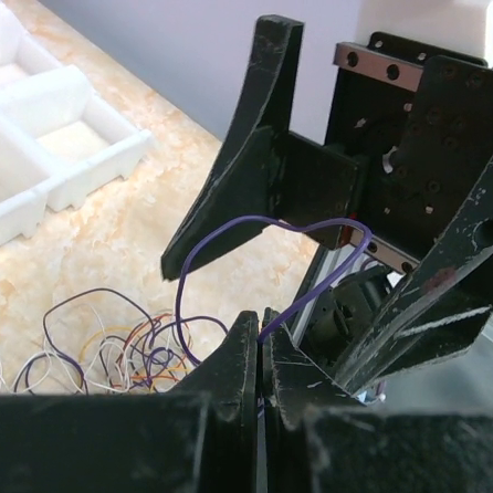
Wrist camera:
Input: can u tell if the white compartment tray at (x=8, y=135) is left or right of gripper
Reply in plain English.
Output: Left, that's it.
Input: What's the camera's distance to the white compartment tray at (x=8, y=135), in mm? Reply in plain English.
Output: Around 434 mm.
